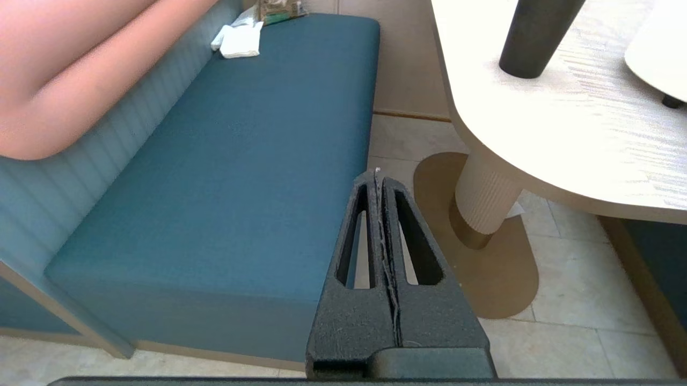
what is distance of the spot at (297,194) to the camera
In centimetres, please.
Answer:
69.7 cm
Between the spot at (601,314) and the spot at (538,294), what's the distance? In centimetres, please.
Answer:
19.1 cm
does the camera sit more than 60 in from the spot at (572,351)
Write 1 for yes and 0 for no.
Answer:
0
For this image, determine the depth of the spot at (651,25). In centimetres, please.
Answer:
47.8 cm
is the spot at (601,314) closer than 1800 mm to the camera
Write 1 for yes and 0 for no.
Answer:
1
